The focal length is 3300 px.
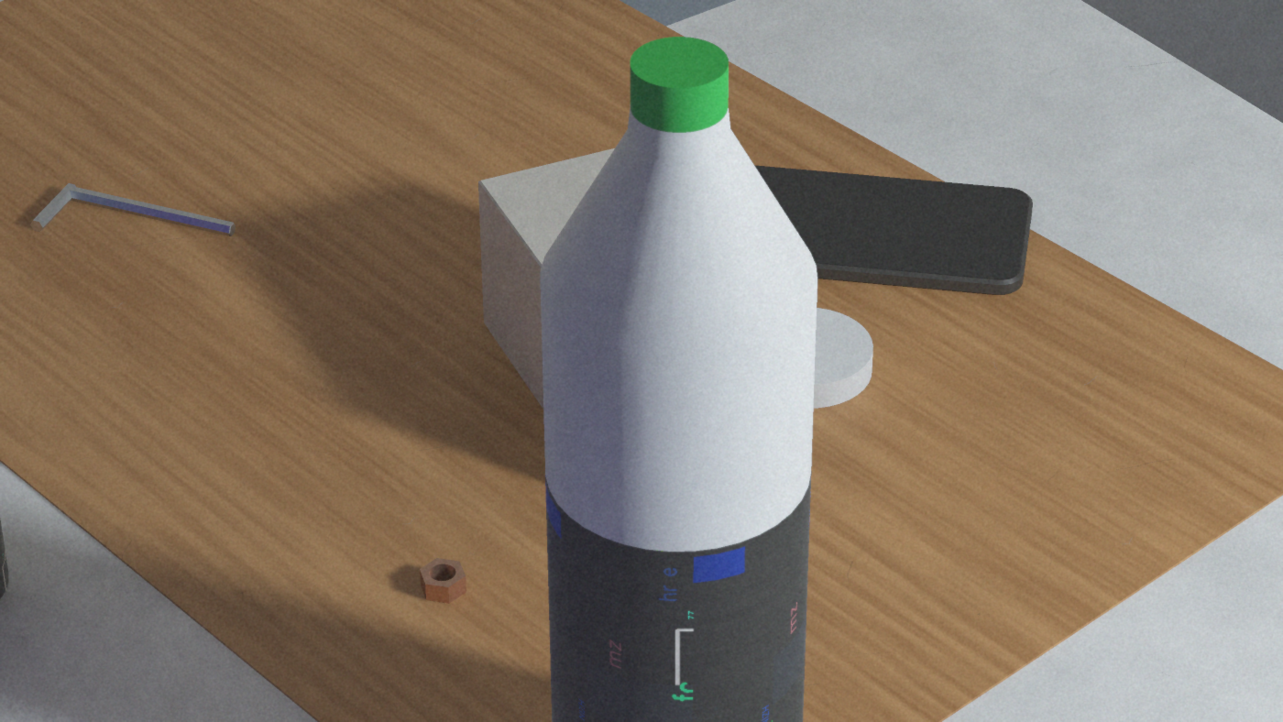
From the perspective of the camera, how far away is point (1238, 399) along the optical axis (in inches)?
54.29

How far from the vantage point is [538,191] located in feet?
4.505

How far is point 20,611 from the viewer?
4.182 ft

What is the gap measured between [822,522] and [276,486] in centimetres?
22.1

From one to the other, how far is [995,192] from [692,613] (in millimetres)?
468

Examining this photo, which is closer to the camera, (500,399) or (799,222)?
(500,399)

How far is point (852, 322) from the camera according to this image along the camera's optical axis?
1.402 meters

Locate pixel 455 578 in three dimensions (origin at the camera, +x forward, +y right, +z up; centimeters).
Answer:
(127.4, -7.2, -8.4)

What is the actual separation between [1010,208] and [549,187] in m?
0.229

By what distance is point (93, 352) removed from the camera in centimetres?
140.9

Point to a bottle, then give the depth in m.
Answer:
(678,420), 1.027 m

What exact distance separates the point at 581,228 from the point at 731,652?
0.158 meters

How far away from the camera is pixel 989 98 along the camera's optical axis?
1573 millimetres

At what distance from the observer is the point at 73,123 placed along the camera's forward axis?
155.6cm

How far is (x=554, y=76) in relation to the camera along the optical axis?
1.588 metres

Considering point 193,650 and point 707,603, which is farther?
point 193,650

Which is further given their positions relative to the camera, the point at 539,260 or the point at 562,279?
the point at 539,260

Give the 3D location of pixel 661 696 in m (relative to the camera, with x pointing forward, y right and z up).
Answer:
(1.095, 0.007, -0.111)

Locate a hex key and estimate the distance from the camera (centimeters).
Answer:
[129,208], 149.1 centimeters
